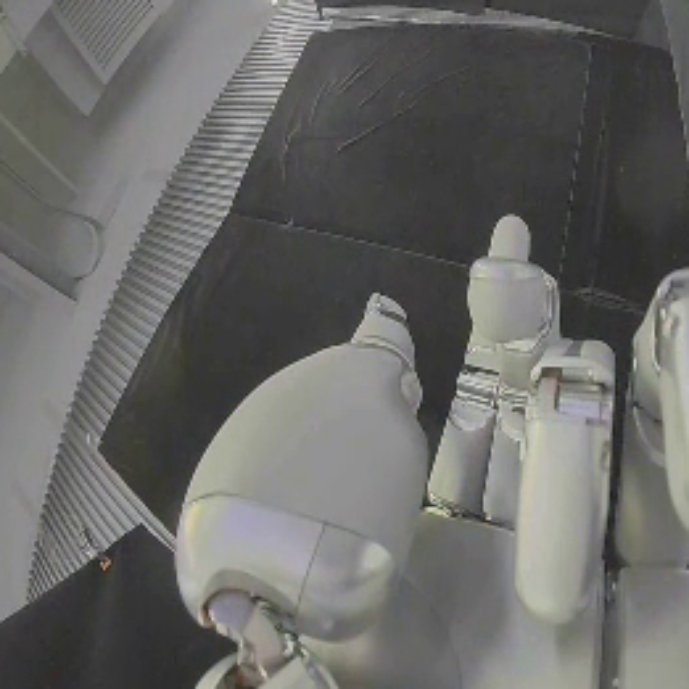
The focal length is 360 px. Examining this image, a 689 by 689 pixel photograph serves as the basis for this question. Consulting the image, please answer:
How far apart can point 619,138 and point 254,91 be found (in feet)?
4.32

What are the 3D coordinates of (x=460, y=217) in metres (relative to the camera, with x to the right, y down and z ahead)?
(0.269, -0.240, 0.787)

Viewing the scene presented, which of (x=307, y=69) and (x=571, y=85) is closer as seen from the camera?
(x=571, y=85)

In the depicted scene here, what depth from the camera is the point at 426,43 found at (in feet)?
3.22

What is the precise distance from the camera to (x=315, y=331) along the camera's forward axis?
852 mm

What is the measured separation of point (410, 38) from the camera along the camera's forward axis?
101.6cm

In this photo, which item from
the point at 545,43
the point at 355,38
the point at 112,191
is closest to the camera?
the point at 545,43

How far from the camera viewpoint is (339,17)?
3.960 ft

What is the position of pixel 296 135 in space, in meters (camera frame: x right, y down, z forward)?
(-0.168, -0.534, 1.085)

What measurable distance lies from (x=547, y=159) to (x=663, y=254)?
339 millimetres

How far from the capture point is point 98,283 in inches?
59.35

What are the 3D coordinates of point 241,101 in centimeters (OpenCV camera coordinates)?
(-45.2, -78.3, 133.0)

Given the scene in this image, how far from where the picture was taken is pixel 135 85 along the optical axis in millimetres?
1782

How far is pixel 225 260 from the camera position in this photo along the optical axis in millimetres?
1055

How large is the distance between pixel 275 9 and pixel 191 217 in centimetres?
99.1

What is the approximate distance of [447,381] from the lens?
0.70 m

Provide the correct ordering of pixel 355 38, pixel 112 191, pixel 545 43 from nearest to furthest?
pixel 545 43, pixel 355 38, pixel 112 191

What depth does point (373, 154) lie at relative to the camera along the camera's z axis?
0.94 m

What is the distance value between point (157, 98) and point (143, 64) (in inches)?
15.03

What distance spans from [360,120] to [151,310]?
2.951 ft

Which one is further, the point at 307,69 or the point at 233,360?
the point at 307,69

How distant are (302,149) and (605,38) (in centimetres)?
101.1

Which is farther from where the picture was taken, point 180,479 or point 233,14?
point 233,14
